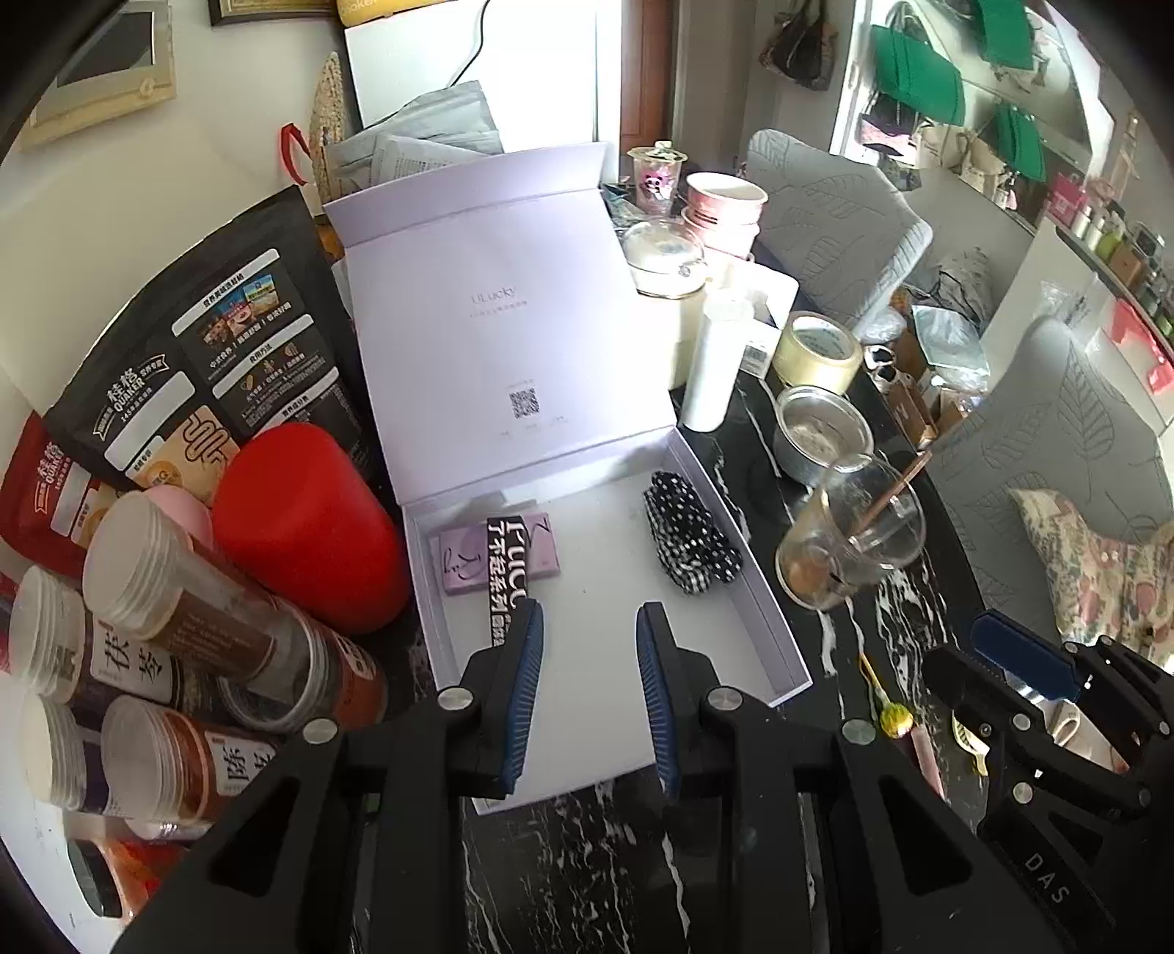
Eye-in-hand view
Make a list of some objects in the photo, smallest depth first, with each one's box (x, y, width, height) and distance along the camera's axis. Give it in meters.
1. red cylindrical canister: [213, 422, 198, 213], 0.210 m
2. clear plastic jar: [219, 604, 168, 130], 0.231 m
3. clear glass cup: [776, 454, 149, 157], 0.263 m
4. black polka dot cloth: [643, 471, 100, 123], 0.317 m
5. white open gift box: [327, 144, 484, 664], 0.320 m
6. white plastic bottle: [681, 289, 73, 143], 0.329 m
7. purple small box: [439, 512, 121, 83], 0.338 m
8. pink paper cup: [686, 172, 82, 54], 0.364 m
9. pink paper cup: [682, 208, 77, 51], 0.405 m
10. small metal bowl: [773, 386, 101, 101], 0.412 m
11. tape roll: [772, 311, 92, 84], 0.473 m
12. grey patterned chair: [746, 129, 187, 198], 0.523 m

